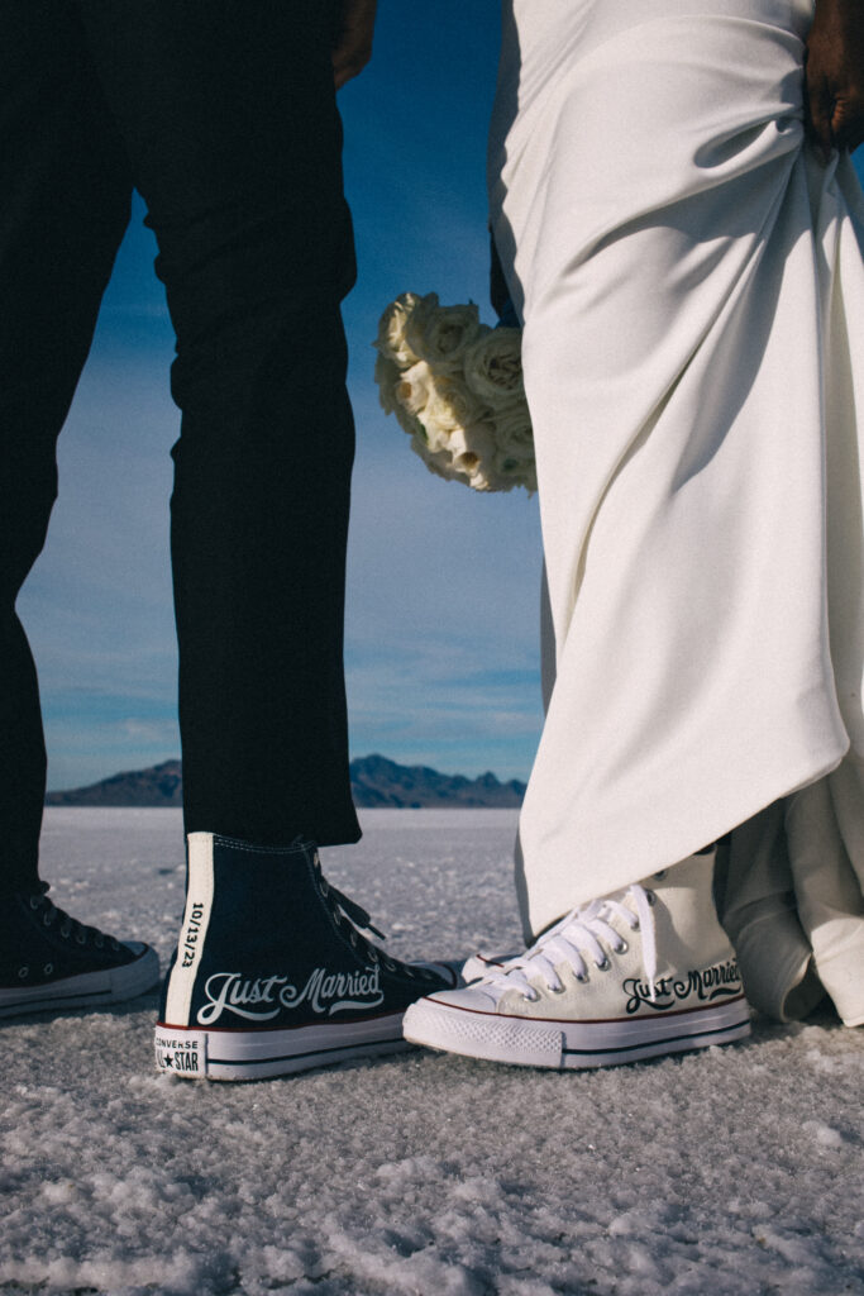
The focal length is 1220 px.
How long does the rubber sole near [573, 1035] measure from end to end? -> 23.4 centimeters
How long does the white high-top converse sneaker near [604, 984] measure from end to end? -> 23.9 centimeters
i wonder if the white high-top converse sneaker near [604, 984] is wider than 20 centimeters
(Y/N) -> N
